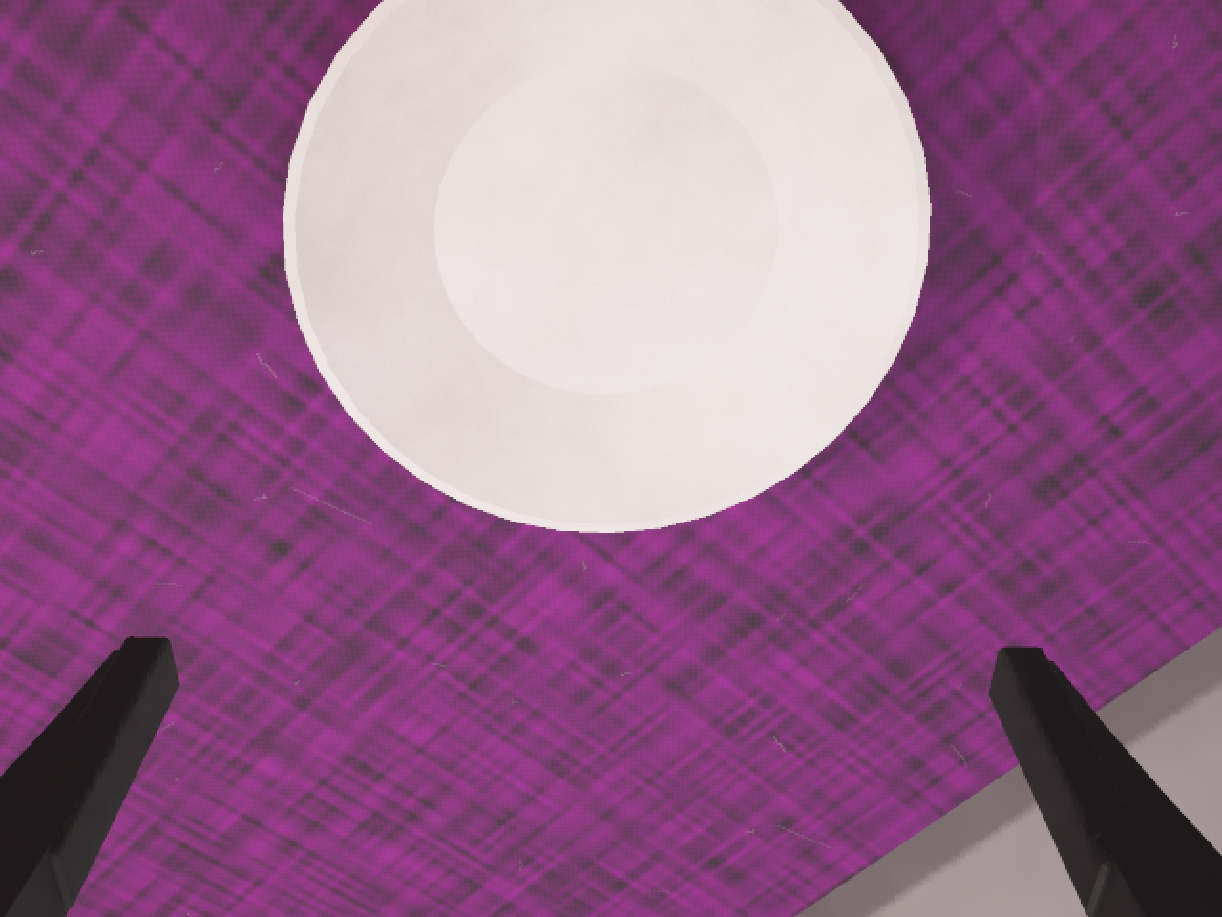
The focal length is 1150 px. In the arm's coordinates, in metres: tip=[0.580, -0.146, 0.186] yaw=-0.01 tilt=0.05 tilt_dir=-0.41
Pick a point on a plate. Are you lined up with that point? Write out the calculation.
Plate: at (606, 247)
Where the gripper would land: (563, 197)
Offset right in the image ≈ 0.012 m
Offset up in the image ≈ -0.015 m
Image right, in the arm's axes = (cos(yaw), sin(yaw)) = (cos(-0.01), sin(-0.01)) = (1.000, -0.010)
Image up, in the arm's axes = (-sin(yaw), cos(yaw)) = (0.010, 1.000)
Move = offset right * image right + offset up * image up = 0.012 * (1.000, -0.010) + (-0.015) * (0.010, 1.000) = (0.012, -0.015) m
New position = tip + move = (0.580, -0.146) + (0.012, -0.015) = (0.592, -0.161) m
Distance to move = sqrt(0.012^2 + (-0.015)^2) = 0.019 m
Lined up (within 0.02 m)? 0.019 < 0.02, so yes
